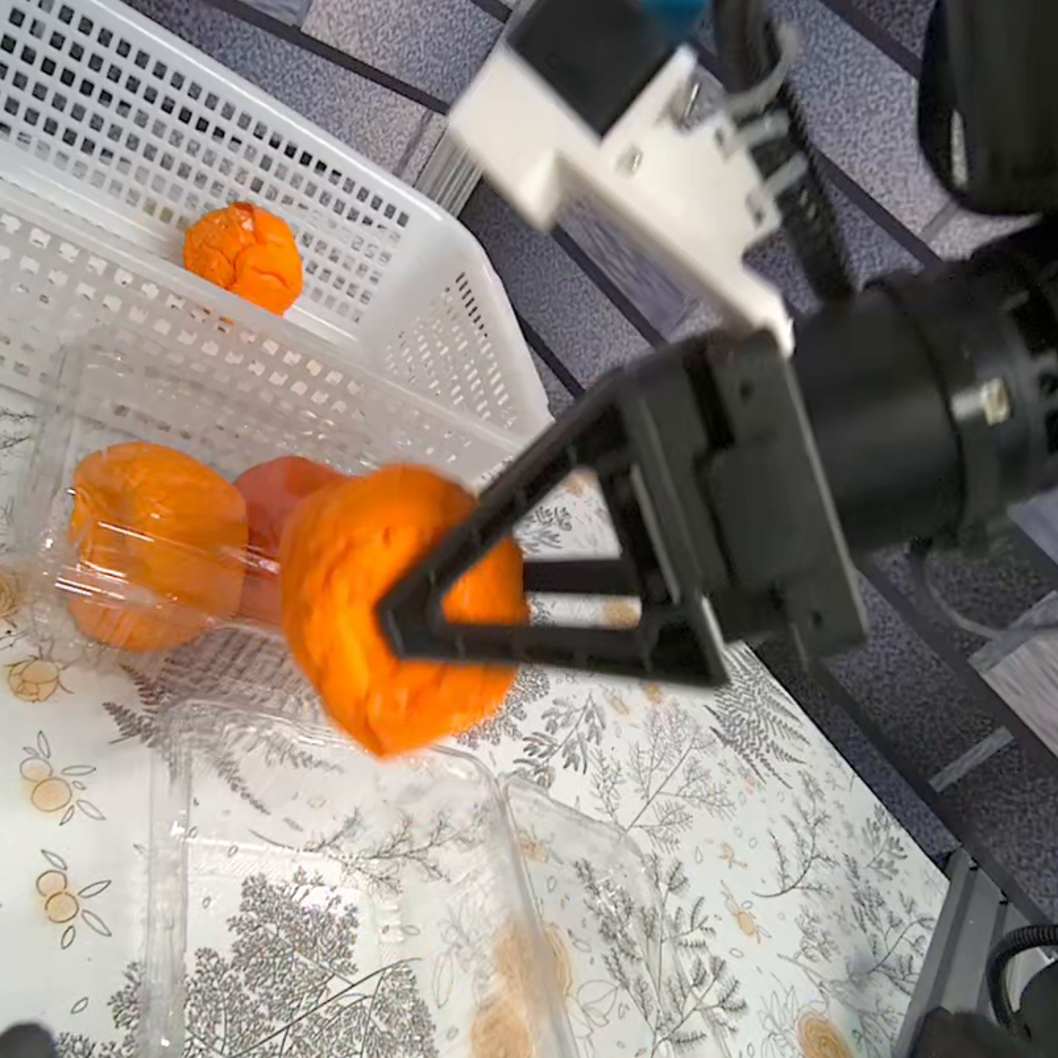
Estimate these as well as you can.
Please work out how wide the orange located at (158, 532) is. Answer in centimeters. 6.0
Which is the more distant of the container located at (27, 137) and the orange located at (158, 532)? container
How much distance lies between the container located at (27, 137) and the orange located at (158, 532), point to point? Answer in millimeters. 331
